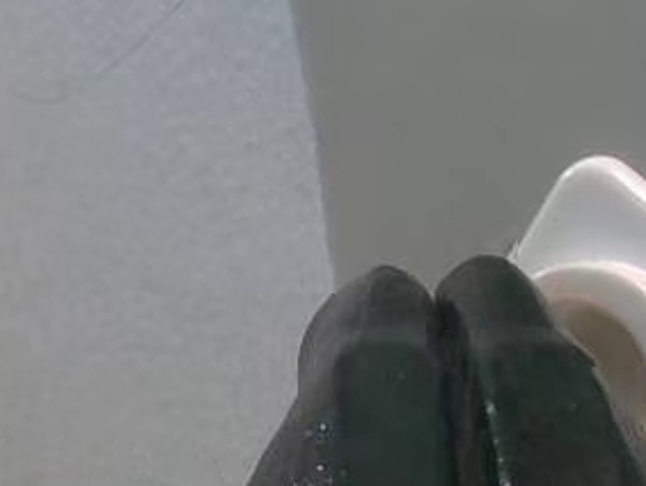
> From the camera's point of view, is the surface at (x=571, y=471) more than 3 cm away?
Yep
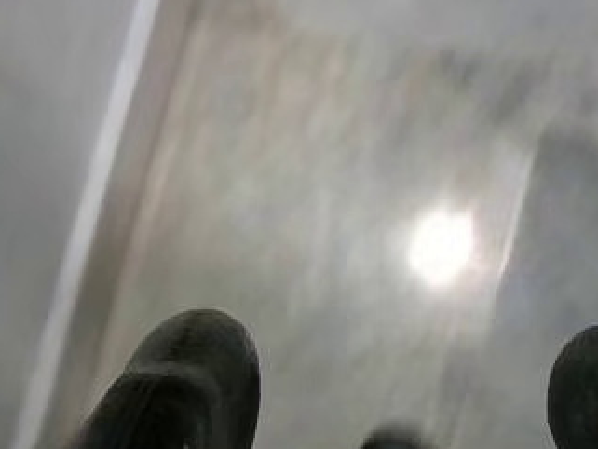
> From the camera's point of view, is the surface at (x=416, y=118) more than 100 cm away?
Nope
